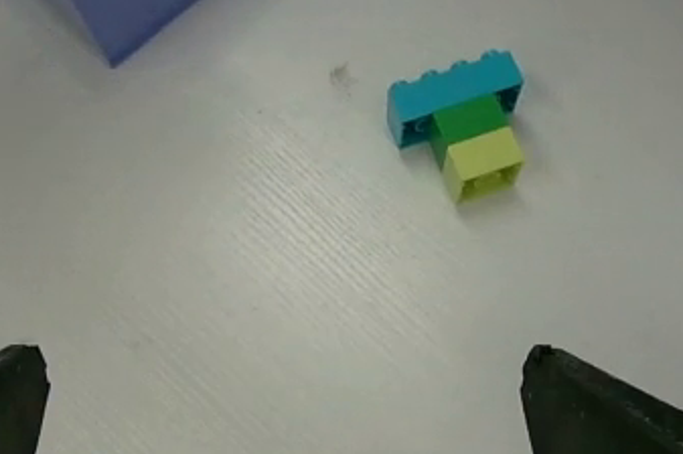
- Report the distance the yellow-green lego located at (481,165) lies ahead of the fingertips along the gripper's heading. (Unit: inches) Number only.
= 7.6
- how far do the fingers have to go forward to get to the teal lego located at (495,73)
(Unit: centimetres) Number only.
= 23.6
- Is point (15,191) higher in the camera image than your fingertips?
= yes
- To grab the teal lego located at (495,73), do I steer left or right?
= right
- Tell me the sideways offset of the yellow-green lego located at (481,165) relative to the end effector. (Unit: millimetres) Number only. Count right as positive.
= 92
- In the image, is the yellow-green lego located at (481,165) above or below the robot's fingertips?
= above
